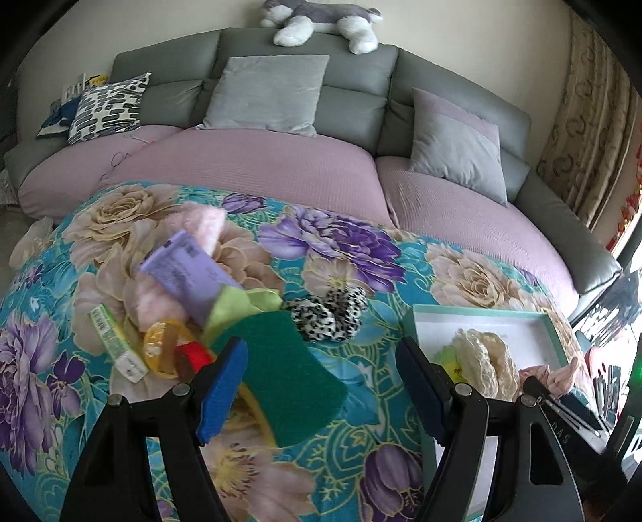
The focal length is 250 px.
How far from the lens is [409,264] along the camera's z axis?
33.9cm

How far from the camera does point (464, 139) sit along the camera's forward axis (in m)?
0.636

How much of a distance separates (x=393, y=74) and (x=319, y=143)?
0.559m

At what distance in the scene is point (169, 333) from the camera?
178 millimetres

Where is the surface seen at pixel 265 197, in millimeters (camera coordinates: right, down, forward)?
(-94, -136, 402)

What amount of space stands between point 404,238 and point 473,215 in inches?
12.64

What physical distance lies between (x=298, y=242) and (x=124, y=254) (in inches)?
9.44

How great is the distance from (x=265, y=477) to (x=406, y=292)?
257 millimetres

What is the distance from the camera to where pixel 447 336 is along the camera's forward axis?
0.256m

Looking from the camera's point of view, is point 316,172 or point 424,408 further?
point 316,172

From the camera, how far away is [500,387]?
173mm

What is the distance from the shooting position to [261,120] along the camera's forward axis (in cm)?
65.2

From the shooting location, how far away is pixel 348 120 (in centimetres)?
77.5

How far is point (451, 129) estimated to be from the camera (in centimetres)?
63.5

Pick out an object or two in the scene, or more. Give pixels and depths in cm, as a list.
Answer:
- floral blanket [353,462]: 15.8 cm
- green scouring sponge [287,370]: 16.2 cm
- purple packet [189,273]: 19.8 cm

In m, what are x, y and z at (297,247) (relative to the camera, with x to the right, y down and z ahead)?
(-0.030, -0.038, 0.319)

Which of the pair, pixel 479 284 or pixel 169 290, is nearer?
pixel 169 290

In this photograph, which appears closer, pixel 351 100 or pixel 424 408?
pixel 424 408
